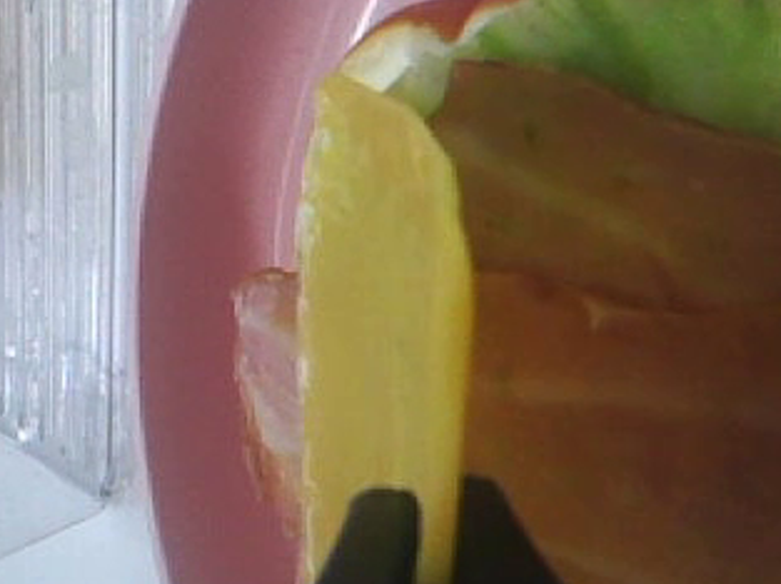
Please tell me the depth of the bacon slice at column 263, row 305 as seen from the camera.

The depth is 187 mm.

